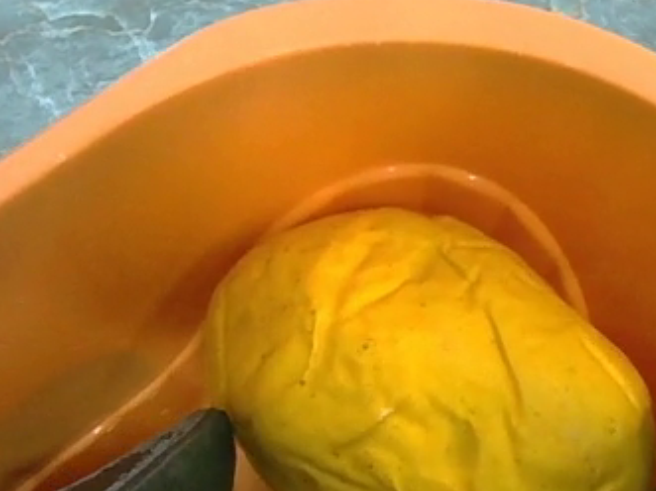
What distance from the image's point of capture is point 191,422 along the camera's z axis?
133 mm

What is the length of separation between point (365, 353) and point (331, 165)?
3.8 cm

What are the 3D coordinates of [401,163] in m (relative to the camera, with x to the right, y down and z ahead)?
(0.014, -0.015, 0.156)

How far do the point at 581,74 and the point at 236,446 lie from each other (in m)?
0.074

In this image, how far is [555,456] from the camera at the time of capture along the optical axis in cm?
12.2

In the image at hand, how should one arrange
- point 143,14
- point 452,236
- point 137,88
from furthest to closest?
point 143,14 > point 452,236 > point 137,88

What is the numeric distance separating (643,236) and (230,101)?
72mm

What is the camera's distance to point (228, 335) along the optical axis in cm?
15.1

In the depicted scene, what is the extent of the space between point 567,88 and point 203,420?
75 millimetres

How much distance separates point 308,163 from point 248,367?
0.036 meters

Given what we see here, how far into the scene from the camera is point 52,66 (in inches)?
12.17

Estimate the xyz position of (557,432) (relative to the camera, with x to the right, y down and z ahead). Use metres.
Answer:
(0.034, 0.028, 0.123)

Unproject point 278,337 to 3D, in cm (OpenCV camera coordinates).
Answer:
(-0.8, 1.5, 14.0)

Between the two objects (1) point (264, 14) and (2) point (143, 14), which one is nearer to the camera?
(1) point (264, 14)

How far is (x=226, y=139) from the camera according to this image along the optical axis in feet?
0.441

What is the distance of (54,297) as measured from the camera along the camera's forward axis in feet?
0.473

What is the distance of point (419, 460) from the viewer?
126mm

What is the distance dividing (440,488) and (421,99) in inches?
2.37

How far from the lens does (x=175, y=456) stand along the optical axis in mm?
120

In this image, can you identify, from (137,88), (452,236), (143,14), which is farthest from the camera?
(143,14)

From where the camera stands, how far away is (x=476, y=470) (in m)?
0.124

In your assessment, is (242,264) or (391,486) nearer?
(391,486)

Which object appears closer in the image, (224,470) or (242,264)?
(224,470)
